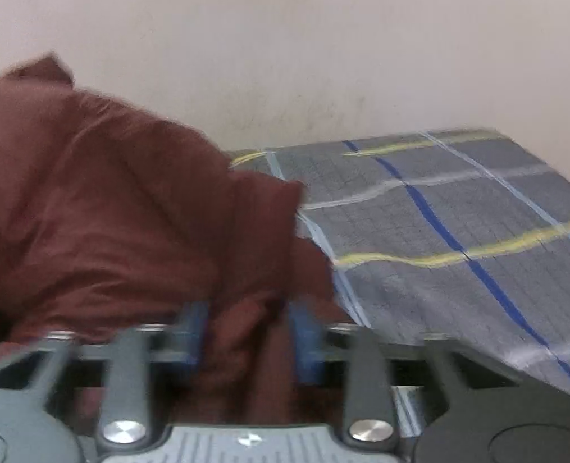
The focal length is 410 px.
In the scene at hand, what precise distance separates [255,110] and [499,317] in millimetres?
390

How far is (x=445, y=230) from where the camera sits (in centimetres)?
32.1

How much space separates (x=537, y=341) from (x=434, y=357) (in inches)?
7.17

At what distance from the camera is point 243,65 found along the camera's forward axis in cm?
48.4

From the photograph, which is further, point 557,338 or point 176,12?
point 176,12

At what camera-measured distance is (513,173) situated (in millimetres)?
399

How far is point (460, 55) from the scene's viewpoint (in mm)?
524

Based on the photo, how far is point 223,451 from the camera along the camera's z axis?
0.054 metres

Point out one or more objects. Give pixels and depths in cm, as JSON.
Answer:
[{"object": "checked bed", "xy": [506, 228], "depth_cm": 31.4}]

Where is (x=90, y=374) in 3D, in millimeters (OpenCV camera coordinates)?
(-39, 30, 75)

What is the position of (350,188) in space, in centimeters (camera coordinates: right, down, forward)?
(6.5, -4.2, 41.2)

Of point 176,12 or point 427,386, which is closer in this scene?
point 427,386

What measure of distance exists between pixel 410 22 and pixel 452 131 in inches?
6.13

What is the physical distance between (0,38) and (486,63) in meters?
0.673

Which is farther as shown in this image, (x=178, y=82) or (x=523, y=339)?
(x=178, y=82)

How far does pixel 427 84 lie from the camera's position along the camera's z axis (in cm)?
53.7

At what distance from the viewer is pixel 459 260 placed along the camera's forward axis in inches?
11.28

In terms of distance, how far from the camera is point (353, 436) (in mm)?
58
